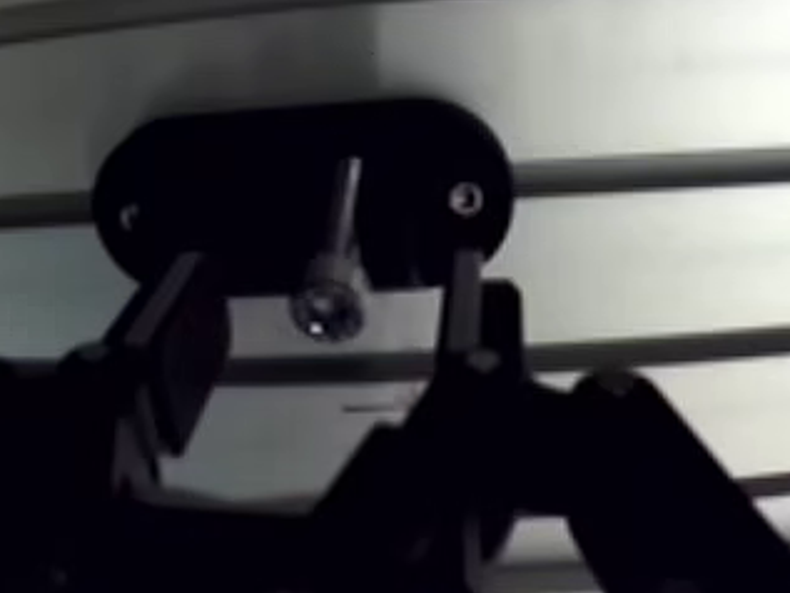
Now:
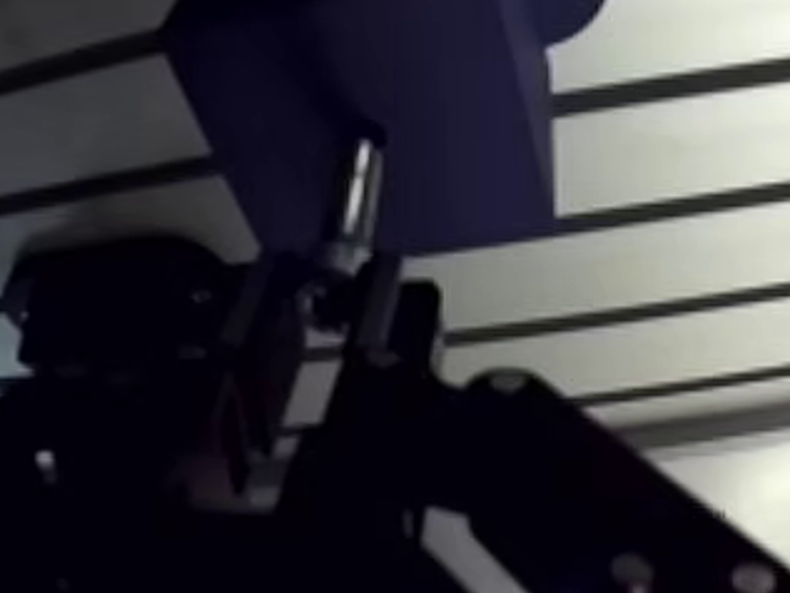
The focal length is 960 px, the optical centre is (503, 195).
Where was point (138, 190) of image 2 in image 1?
[419, 0]
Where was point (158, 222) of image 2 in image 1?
[424, 71]
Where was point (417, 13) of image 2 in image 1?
out of view
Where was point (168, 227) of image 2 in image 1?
[437, 83]
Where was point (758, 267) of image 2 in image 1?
out of view
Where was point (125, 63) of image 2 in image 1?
out of view
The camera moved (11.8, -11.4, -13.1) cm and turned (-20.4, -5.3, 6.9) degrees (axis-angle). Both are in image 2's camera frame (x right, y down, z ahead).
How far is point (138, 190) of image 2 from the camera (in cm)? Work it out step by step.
Match in image 1: (419, 0)
Lens distortion: too large to triangulate
Estimated depth ≈ 31.9 cm
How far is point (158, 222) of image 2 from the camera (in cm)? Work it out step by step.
Match in image 1: (424, 71)
Lens distortion: too large to triangulate
Estimated depth ≈ 33.1 cm
